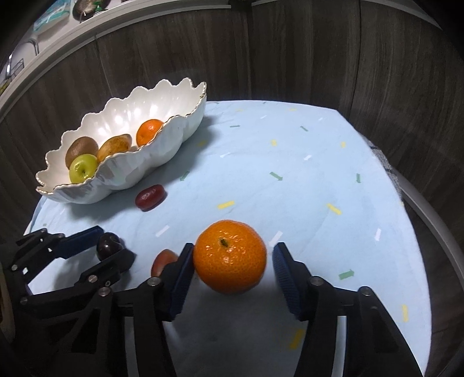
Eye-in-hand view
The real-world width of the mandarin @ (x=229, y=253) is close to 0.044 metres.
Between the red date @ (x=150, y=197) and the mandarin @ (x=229, y=253), the nearer to the camera turns out to be the mandarin.
Of the white scalloped bowl and the green apple, the one farther from the camera is the white scalloped bowl.
The green apple @ (x=84, y=165) and the red date @ (x=150, y=197) sit about 0.106 metres from each other.
